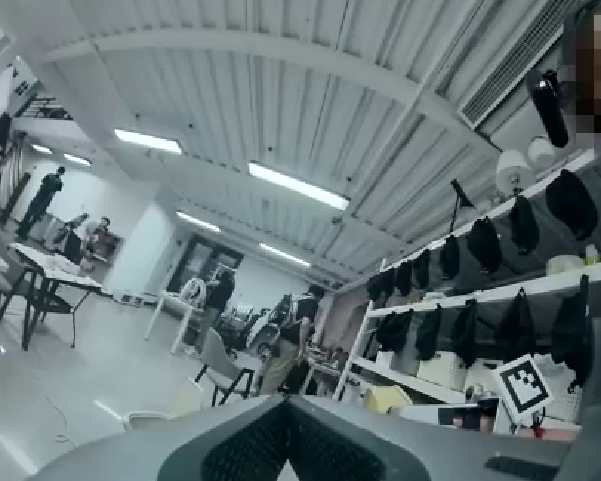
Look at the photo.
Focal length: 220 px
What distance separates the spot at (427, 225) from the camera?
9.5 feet
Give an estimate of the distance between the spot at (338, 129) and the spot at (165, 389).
10.2 feet
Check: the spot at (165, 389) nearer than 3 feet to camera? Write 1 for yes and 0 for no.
0
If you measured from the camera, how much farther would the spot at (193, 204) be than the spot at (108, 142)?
5.7 feet
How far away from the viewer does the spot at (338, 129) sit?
7.4 feet
